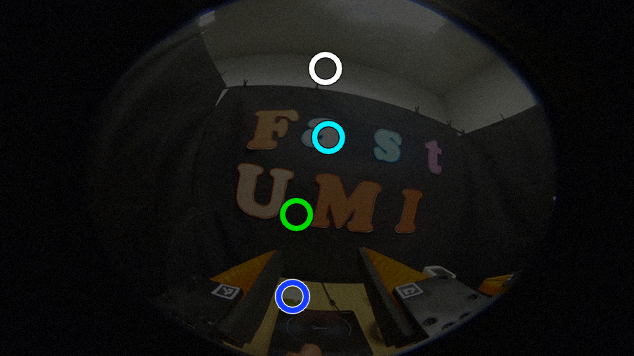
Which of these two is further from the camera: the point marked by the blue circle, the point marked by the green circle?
point marked by the green circle

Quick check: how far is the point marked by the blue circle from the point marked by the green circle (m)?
0.459

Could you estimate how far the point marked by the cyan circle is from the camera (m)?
0.880

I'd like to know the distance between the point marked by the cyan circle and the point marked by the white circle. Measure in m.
2.164

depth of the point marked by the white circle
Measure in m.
2.007

